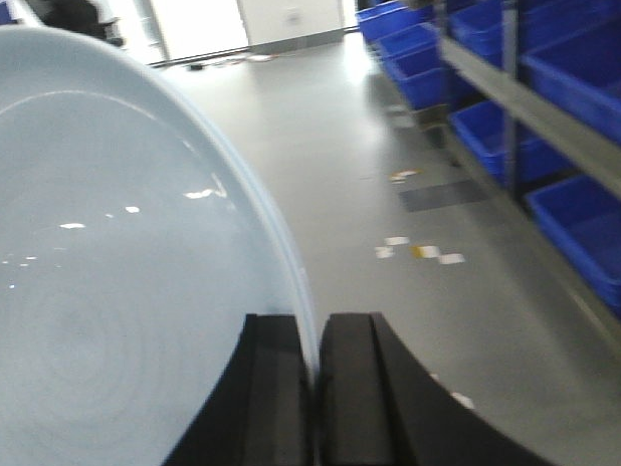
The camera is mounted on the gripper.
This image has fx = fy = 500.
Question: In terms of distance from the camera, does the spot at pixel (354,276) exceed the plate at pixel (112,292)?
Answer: Yes.

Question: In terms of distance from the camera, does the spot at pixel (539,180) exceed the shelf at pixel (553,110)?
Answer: Yes.

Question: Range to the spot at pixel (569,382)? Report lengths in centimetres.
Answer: 121.3

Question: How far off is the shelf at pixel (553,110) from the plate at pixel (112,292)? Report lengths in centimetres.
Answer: 121.6

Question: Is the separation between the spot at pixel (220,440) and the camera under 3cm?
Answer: No.

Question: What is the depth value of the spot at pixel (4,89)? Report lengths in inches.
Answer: 5.9

